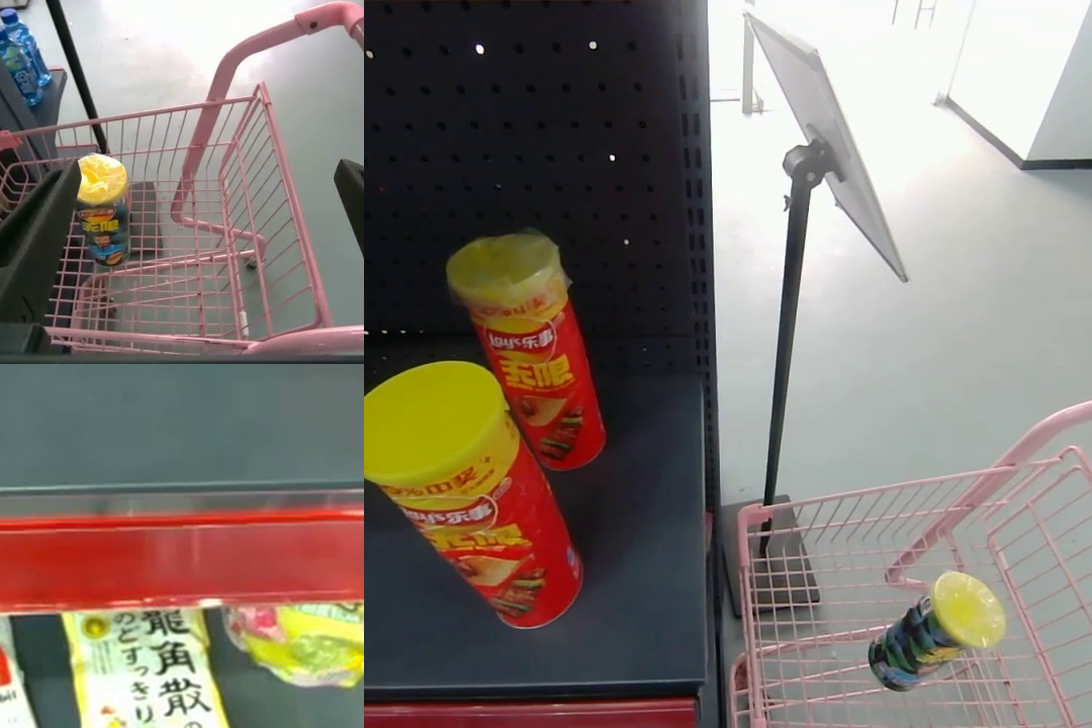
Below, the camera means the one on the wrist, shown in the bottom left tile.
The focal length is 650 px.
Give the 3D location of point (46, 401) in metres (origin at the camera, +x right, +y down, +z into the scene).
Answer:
(-0.051, -0.054, 0.235)

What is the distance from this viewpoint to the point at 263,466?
227mm

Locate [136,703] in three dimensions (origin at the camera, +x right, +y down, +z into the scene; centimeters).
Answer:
(-4.1, 13.0, 55.7)

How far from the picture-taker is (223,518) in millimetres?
222

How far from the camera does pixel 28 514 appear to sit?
0.21 m

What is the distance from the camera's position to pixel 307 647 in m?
0.57

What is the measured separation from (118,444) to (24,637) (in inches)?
15.87

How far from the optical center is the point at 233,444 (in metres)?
0.23

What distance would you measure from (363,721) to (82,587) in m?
0.45

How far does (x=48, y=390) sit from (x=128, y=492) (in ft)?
0.18

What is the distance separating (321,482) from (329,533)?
0.68 inches

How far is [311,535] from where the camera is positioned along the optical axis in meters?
0.22

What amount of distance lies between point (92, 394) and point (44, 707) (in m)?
0.38

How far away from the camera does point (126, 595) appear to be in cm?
22.7

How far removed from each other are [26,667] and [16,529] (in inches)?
15.68

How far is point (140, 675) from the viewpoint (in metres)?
0.57

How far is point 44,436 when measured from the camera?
0.740ft

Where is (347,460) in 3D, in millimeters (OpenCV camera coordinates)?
(55, -29, 233)
